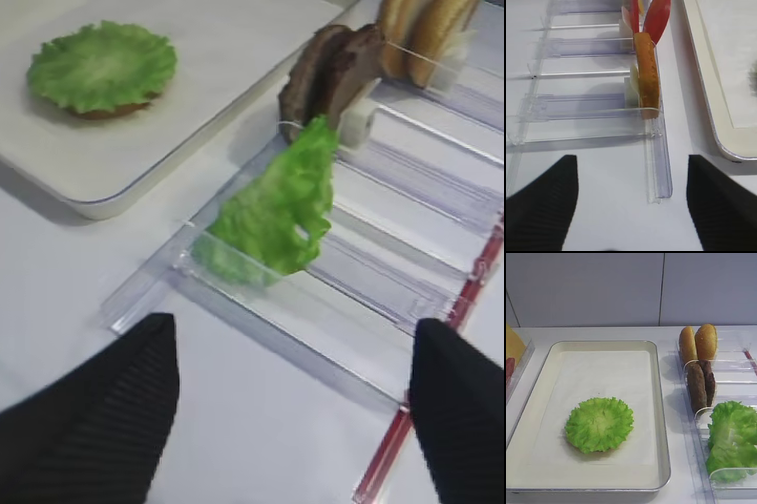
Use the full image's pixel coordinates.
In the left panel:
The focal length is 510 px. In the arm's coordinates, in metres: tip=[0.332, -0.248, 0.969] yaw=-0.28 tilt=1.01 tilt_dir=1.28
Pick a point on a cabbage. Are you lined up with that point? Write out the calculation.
Cabbage: pixel (279, 205)
Where the gripper would land, going straight down: (288, 485)
Offset right in the picture ≈ -0.009 m
Offset up in the picture ≈ 0.134 m
Picture right, in the arm's axes = (cos(yaw), sin(yaw)) = (cos(-0.28), sin(-0.28)) = (0.961, -0.276)
Picture up, in the arm's axes = (-sin(yaw), cos(yaw)) = (0.276, 0.961)
Move = offset right * picture right + offset up * picture up = -0.009 * (0.961, -0.276) + 0.134 * (0.276, 0.961) = (0.028, 0.131) m
New position = tip + move = (0.332, -0.248) + (0.028, 0.131) = (0.360, -0.117) m
Distance to move = sqrt(0.028^2 + 0.131^2) = 0.134 m
Lined up (within 0.02 m)? 0.134 >= 0.02, so no
